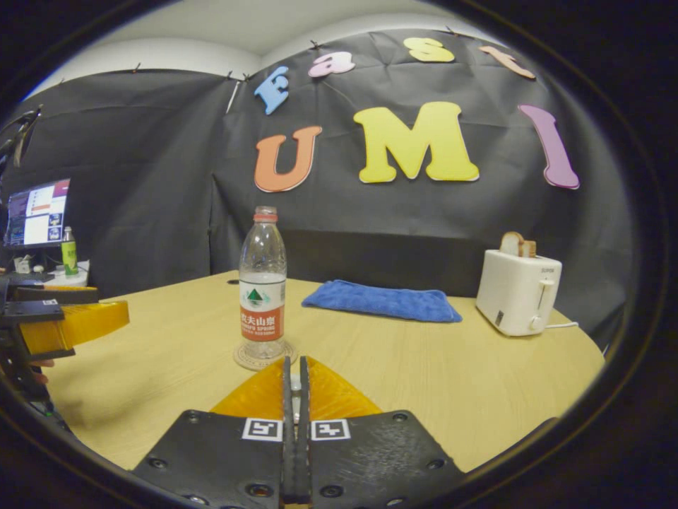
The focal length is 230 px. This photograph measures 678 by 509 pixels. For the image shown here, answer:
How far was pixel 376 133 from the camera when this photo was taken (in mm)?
628

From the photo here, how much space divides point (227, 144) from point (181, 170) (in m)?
0.293

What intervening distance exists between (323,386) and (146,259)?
1.067 meters

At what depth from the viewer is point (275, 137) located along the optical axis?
0.849 metres

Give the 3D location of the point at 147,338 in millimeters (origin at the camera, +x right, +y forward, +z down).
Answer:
(-316, 250, 164)

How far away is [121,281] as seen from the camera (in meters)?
0.631

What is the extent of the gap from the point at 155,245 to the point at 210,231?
29.5cm

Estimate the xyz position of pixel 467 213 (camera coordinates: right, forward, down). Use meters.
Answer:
(0.346, 0.516, -0.120)

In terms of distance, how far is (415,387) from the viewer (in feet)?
0.724

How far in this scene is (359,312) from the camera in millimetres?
481

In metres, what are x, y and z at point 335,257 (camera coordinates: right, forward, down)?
(-0.012, 0.717, 0.012)

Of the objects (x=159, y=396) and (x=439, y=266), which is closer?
(x=159, y=396)

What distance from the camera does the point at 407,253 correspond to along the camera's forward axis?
2.014 feet

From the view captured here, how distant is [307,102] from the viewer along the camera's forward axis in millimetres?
765

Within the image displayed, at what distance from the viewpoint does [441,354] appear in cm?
29.6

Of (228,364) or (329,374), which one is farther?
(228,364)

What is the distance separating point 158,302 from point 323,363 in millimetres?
458

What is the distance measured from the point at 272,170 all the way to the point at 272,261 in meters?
0.738

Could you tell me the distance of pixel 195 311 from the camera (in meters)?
0.403

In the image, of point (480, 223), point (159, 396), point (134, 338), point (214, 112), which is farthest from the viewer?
point (214, 112)

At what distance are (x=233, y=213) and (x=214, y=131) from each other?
610 mm

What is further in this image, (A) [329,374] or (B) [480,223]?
(B) [480,223]

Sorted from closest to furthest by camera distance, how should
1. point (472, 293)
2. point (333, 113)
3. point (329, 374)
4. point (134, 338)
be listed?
point (329, 374) → point (134, 338) → point (472, 293) → point (333, 113)
